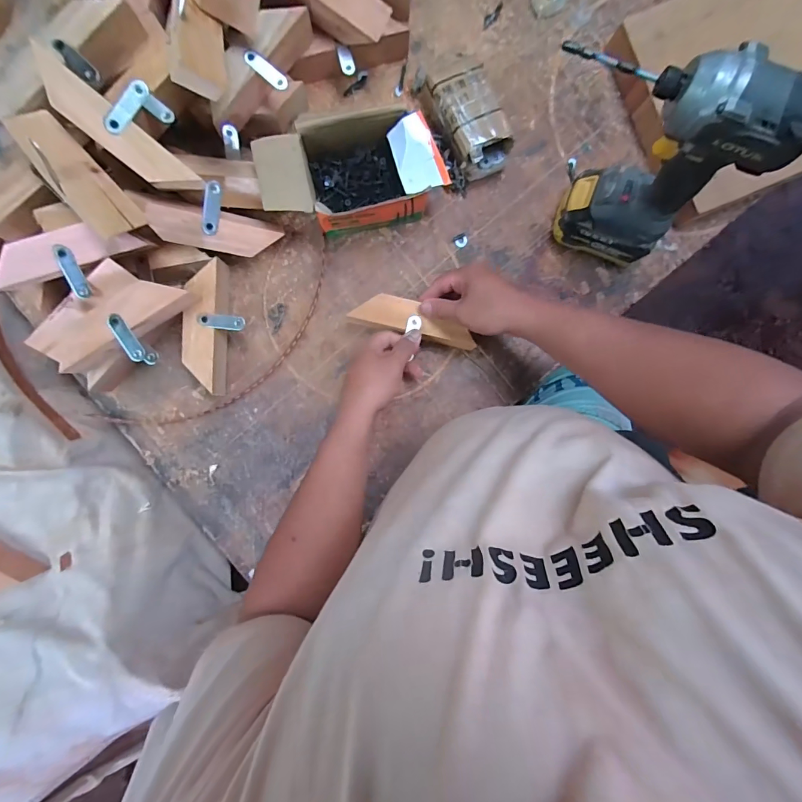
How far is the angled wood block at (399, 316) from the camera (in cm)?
47.1
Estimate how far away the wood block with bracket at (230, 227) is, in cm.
45.4
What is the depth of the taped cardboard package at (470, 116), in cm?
49.1
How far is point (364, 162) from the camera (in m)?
0.431
